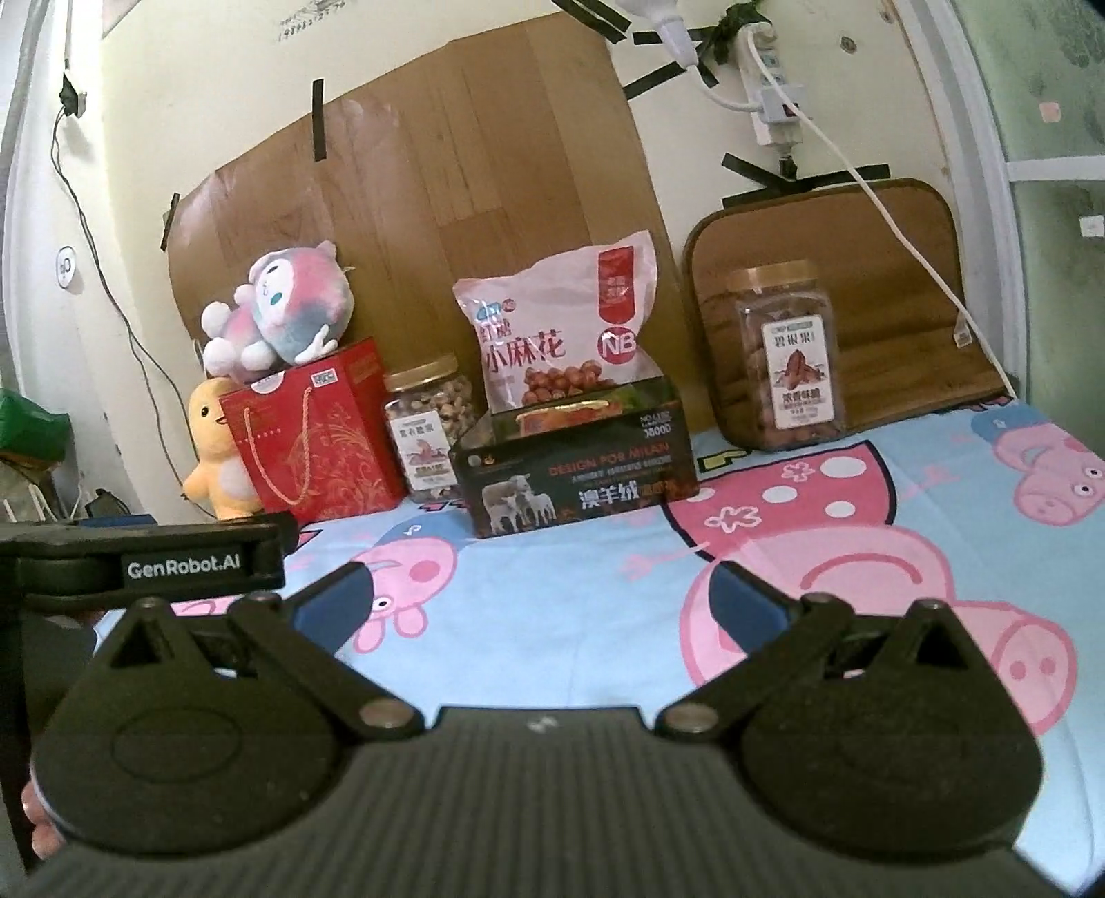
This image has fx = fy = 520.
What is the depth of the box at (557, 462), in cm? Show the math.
Real size ≈ 19.5 cm
Opposite edges: (459, 484), (688, 434)
Size in pixels = √((688 − 459)² + (484 − 434)²) = 234 px
Distance = focal length × real size ÷ size in pixels = 520 × 19.5 ÷ 234 = 43.3 cm
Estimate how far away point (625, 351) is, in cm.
52.4
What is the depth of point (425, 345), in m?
0.64
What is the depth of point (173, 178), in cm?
60.6
